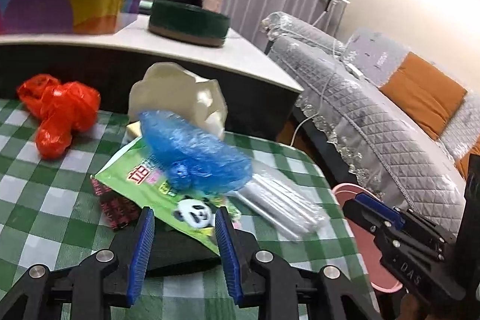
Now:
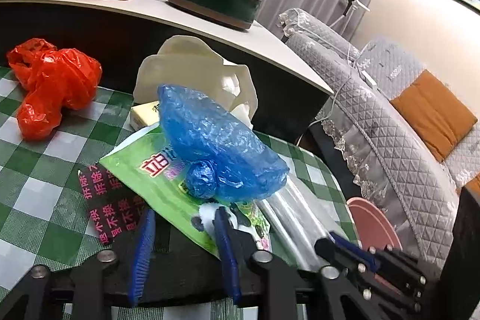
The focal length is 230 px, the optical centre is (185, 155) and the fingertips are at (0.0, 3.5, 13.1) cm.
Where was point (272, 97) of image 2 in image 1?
[252, 102]
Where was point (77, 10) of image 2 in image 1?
[73, 48]
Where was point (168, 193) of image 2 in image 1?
[152, 195]
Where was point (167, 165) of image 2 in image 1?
[147, 174]
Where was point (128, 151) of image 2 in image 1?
[115, 166]
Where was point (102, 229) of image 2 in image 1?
[112, 218]
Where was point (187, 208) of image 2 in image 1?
[168, 205]
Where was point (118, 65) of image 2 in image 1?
[112, 90]
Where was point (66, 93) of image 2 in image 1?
[74, 119]
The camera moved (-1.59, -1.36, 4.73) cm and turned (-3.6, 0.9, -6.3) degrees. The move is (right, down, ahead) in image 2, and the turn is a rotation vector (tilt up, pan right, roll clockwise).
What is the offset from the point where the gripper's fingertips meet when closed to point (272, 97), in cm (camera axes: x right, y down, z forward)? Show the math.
Same point in image 1: (252, 102)
Lens distortion: too large to triangulate
Estimated depth ≈ 26.5 cm
Right of the camera ≈ 10.7 cm
Down from the camera ≈ -7.2 cm
From the fingertips = (right, down, depth) - fingertips = (10.7, -7.2, 26.5) - (0.0, 3.5, 13.1) = (10.7, -10.7, 13.4) cm
Between the fingers? no
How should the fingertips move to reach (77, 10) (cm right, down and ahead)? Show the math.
Same point in image 1: (73, 48)
Lens distortion: too large to triangulate
Estimated depth ≈ 19.2 cm
Right of the camera ≈ -11.7 cm
Down from the camera ≈ -15.7 cm
From the fingertips = (right, down, depth) - fingertips = (-11.7, -15.7, 19.2) - (0.0, 3.5, 13.1) = (-11.7, -19.2, 6.1) cm
Between the fingers? no
